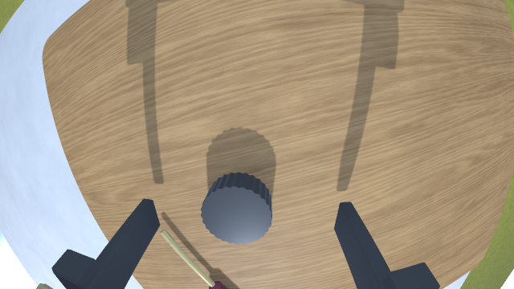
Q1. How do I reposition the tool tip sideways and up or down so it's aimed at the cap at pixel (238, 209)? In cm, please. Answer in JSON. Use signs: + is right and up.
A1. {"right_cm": -0.2, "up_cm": 0.8}

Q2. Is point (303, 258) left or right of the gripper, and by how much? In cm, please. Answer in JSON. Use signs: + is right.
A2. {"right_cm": 4.0}

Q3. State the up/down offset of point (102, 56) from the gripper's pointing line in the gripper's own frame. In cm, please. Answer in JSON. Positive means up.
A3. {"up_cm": 9.3}

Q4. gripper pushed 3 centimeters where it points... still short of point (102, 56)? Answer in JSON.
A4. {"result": false}

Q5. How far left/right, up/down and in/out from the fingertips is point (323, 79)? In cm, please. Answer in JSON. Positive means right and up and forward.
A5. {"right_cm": 4.1, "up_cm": 7.2, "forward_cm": 1.6}

